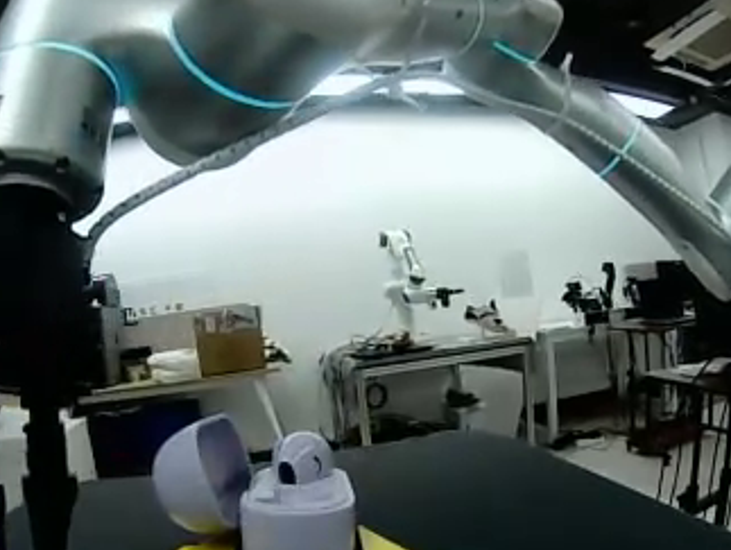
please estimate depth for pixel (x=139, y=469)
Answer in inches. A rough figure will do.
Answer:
92
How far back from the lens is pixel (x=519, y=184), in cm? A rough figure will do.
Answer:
342
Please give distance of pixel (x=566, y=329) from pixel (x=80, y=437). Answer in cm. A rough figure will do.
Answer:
277
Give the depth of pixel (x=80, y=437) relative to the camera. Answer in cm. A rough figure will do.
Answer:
187
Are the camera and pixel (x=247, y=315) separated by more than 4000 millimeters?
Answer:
no
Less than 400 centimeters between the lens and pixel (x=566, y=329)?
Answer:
yes
